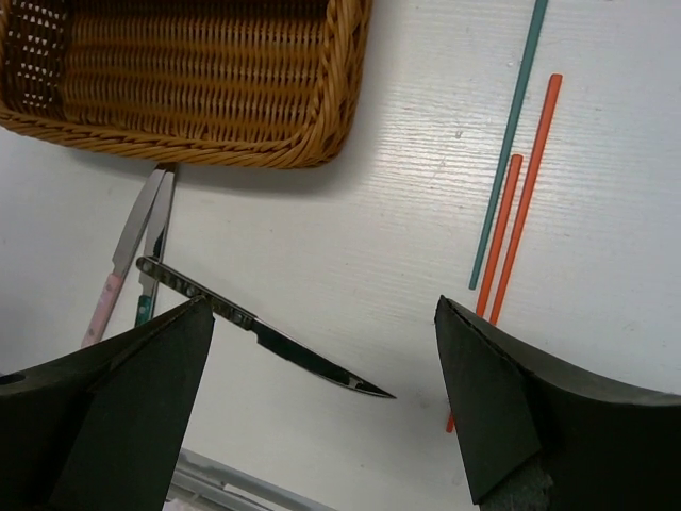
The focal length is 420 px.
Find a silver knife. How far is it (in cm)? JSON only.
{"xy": [275, 341], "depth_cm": 31.9}
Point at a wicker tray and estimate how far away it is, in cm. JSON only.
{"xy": [218, 82], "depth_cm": 32.2}
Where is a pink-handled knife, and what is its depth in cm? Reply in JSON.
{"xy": [138, 218], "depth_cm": 35.5}
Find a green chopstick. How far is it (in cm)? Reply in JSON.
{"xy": [497, 191], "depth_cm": 26.8}
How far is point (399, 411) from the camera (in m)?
0.295
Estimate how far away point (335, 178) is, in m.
0.303
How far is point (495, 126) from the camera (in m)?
0.268
